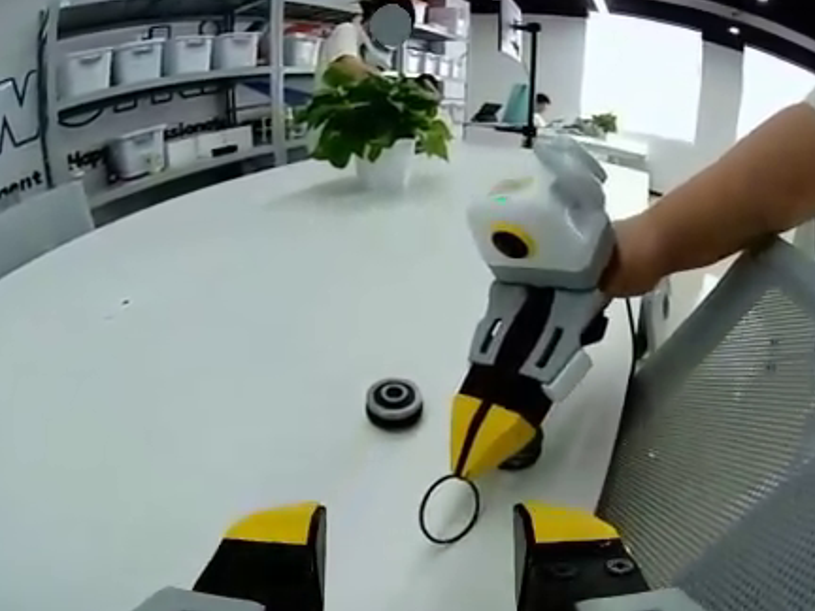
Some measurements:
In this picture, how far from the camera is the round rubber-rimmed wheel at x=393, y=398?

28.8 centimetres, roughly.

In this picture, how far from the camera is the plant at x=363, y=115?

78.4 centimetres, roughly.

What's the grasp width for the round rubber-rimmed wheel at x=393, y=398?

It measures about 4.0 centimetres.

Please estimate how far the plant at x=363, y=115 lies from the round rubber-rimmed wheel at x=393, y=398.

It comes to 72.5 centimetres.

